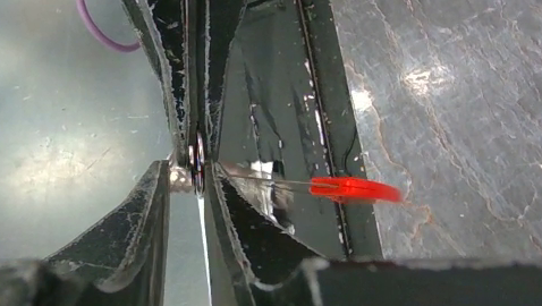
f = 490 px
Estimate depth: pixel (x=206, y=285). That's 18.1 inches.
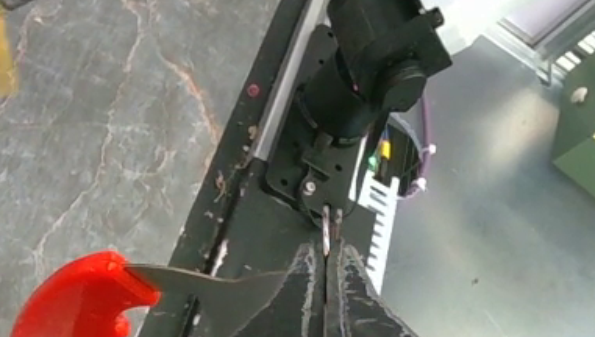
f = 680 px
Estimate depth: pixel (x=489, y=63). That's 29.6 inches.
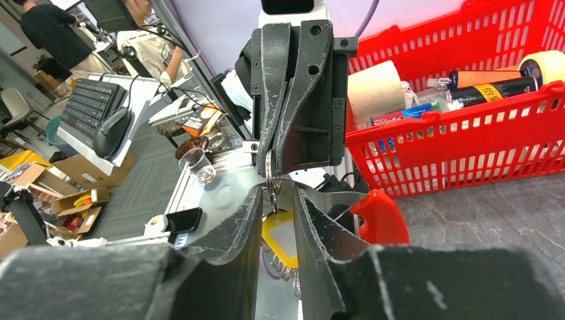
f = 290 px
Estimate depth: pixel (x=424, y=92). That's 26.6 inches.
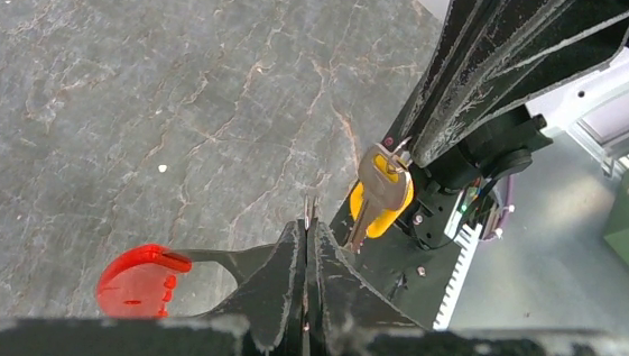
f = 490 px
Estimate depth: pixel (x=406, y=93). That's 23.7 inches.
